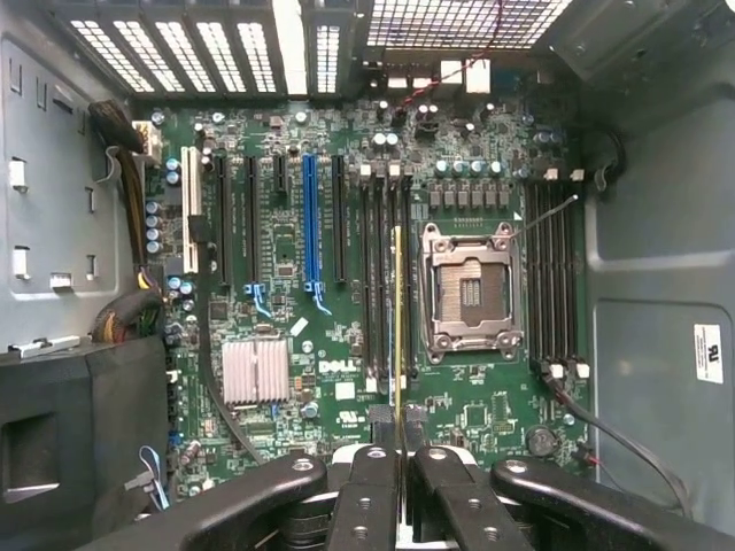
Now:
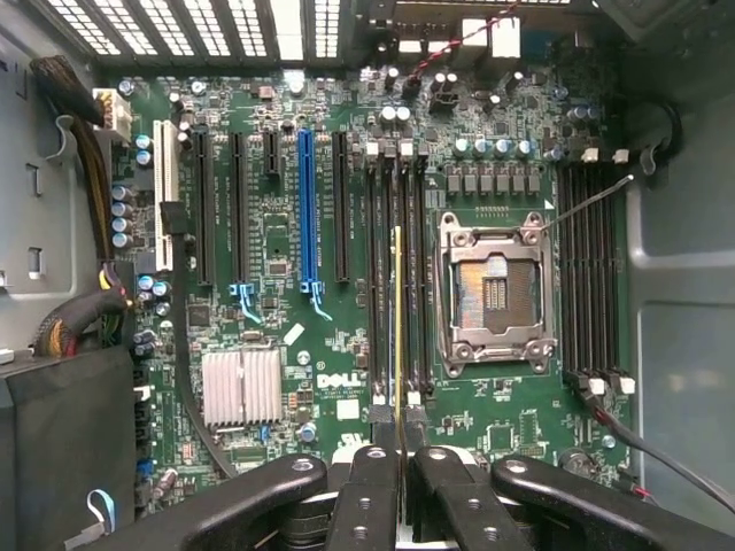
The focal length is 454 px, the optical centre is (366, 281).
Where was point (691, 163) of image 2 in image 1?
[632, 183]
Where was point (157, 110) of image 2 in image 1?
[183, 137]
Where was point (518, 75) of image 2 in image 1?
[490, 106]
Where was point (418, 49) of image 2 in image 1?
[404, 85]
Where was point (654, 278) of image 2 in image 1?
[607, 279]
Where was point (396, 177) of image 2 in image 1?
[386, 193]
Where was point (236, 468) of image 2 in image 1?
[249, 441]
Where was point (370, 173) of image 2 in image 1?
[364, 190]
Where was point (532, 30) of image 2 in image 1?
[500, 69]
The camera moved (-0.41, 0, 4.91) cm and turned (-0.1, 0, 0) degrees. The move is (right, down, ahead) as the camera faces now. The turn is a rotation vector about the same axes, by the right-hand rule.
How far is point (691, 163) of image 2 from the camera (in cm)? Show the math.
Match in image 1: (632, 183)
Lens distortion: small
With the camera's turn undone = (632, 183) rotated by (0.1, 0, 0) degrees = (632, 182)
Parallax in x = 632 - 691 = -59 px
Pixels from centre = 632 - 366 = 266 px
Depth = (focal length × move right - pixels from centre × move ahead) / parallax = (454 × (-0.41) - 266 × 4.91) / (-59) = (-186.14 - 1306.06) / (-59) = -1492.2 / (-59) = 25.3 cm
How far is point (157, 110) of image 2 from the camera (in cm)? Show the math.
Match in image 1: (183, 137)
Lens distortion: small
With the camera's turn undone = (183, 137) rotated by (0.1, 0, 0) degrees = (183, 136)
Parallax in x = 183 - 157 = 26 px
Pixels from centre = 183 - 366 = -183 px
Depth = (focal length × move right - pixels from centre × move ahead) / parallax = (454 × (-0.41) - (-183) × 4.91) / 26 = (-186.14 - (-898.53)) / 26 = 712.39 / 26 = 27.4 cm
